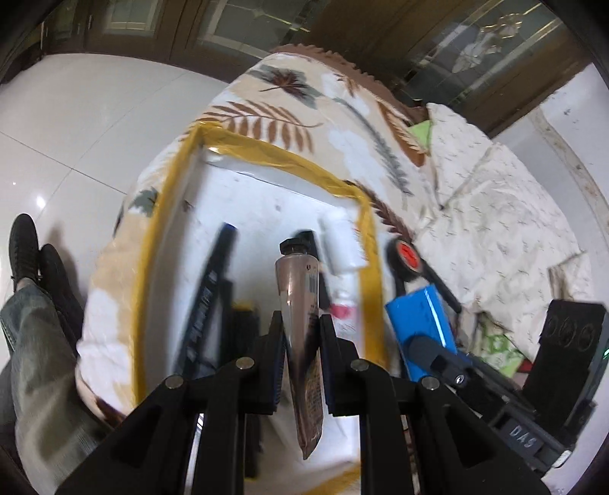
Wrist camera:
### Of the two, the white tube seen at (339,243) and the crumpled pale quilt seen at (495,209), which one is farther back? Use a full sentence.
Comparing how far the white tube seen at (339,243) and the crumpled pale quilt seen at (495,209) are from the camera, the farther is the crumpled pale quilt.

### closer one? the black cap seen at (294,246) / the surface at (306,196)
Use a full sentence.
Depth-wise, of the black cap seen at (294,246) and the surface at (306,196), the nearer is the black cap seen at (294,246).

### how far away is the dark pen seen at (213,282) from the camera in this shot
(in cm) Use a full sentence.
The distance between the camera and the dark pen seen at (213,282) comes out to 15.3 cm.

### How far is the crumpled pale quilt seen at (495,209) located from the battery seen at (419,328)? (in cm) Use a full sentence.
The estimated distance from the battery seen at (419,328) to the crumpled pale quilt seen at (495,209) is 38.9 cm.

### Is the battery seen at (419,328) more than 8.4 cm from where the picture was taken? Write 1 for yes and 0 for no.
1

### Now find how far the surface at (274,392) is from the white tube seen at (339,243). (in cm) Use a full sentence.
The distance of the white tube seen at (339,243) from the surface at (274,392) is about 15.8 cm.

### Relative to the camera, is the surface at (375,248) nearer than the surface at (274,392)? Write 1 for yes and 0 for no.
0

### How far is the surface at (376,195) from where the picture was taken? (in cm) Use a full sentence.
Seen from the camera, the surface at (376,195) lies at a depth of 30.8 cm.

